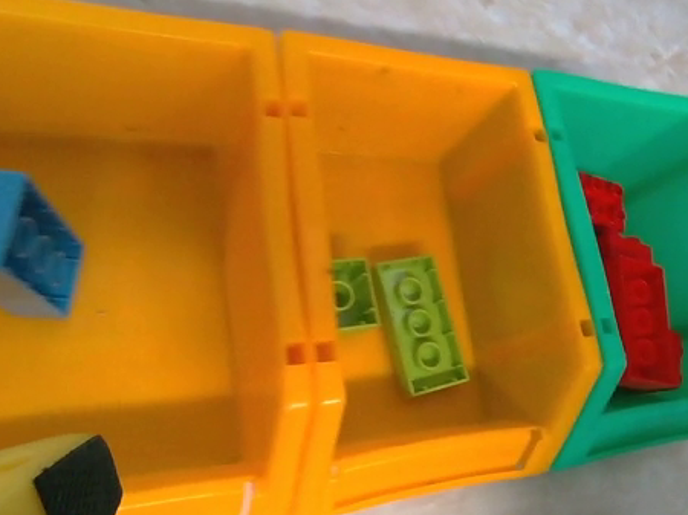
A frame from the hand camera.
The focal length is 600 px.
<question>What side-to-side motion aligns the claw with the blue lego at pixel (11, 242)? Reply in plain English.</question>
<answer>Looks like 12.1 cm to the left.</answer>
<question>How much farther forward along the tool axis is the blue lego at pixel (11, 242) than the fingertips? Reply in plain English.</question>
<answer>The blue lego at pixel (11, 242) is 9.4 cm ahead.</answer>
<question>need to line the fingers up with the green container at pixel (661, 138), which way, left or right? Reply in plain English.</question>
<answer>The answer is right.</answer>
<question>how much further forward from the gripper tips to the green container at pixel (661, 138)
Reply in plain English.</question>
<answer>That'd be 26.8 cm.</answer>
